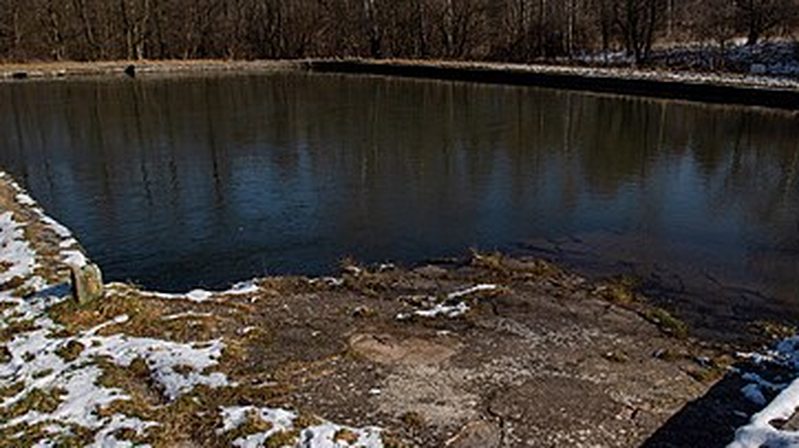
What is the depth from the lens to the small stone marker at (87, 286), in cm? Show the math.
Opposite edges: (87, 262), (87, 303)
Actual span across the view ≈ 28.8 cm
Span in the image = 303 - 262 = 41 px
Focal length ≈ 740 px
Distance = focal length · actual span / span in the image = 740 · 28.8 / 41 = 519.8 cm
